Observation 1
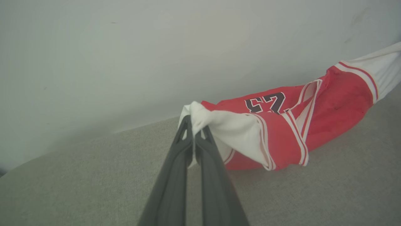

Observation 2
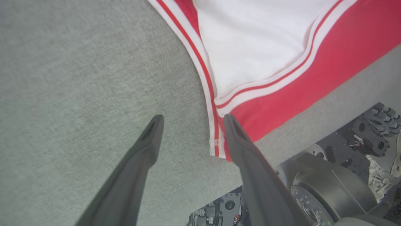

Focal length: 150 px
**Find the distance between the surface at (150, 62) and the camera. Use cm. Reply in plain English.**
12.8 centimetres from the camera.

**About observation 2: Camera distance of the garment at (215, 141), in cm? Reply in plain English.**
Somewhere near 14.3 centimetres.

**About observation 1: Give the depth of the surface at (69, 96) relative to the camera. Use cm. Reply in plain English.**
Estimated at 41.8 centimetres.

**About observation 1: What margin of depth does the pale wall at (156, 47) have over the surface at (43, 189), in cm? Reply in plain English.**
Just about 15.5 centimetres.

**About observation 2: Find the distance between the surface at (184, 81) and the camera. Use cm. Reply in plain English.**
Approximately 13.4 centimetres.

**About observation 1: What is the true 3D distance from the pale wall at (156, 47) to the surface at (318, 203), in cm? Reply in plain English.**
Roughly 44.0 centimetres in a straight line.

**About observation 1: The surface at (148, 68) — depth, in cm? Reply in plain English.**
Roughly 42.0 centimetres.

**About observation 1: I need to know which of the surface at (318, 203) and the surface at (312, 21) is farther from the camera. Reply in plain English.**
The surface at (312, 21).

